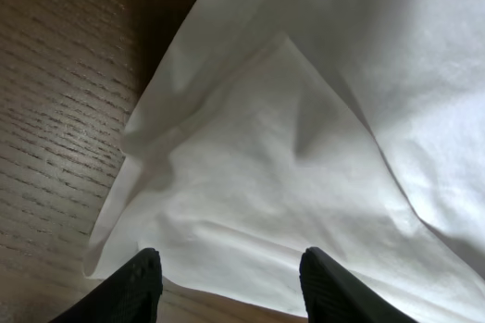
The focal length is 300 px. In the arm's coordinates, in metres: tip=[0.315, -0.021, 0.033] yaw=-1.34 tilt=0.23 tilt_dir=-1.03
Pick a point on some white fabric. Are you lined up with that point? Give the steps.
White fabric: pixel (323, 134)
Going straight down, the gripper lands at: (208, 194)
Error right in the image: about 0.053 m
Error up in the image: about 0.026 m
Image right, in the arm's axes = (cos(yaw), sin(yaw)) = (cos(-1.34), sin(-1.34)) = (0.229, -0.973)
Image up, in the arm's axes = (-sin(yaw), cos(yaw)) = (0.973, 0.229)
Move = error right * image right + error up * image up = 0.053 * (0.229, -0.973) + 0.026 * (0.973, 0.229) = (0.037, -0.046) m
Goal = tip + move = (0.315, -0.021) + (0.037, -0.046) = (0.352, -0.067) m
Length of the move = sqrt(0.037^2 + (-0.046)^2) = 0.059 m
Lined up (within 0.02 m)? 0.059 >= 0.02, so no
